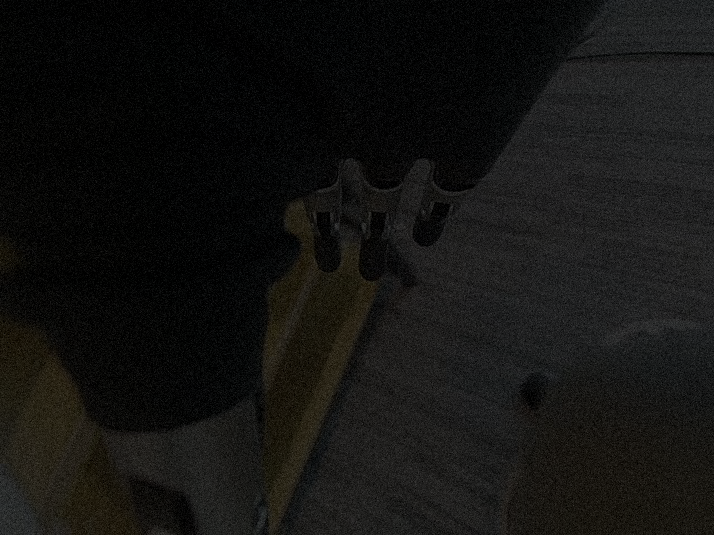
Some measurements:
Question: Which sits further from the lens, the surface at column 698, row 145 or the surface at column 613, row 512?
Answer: the surface at column 698, row 145

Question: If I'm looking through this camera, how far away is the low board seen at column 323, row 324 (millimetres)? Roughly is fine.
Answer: roughly 581 mm

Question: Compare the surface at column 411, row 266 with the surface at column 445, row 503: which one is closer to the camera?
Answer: the surface at column 445, row 503

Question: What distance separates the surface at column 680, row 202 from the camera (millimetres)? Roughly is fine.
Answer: roughly 501 mm

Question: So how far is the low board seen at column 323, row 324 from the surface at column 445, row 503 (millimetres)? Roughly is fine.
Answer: roughly 336 mm

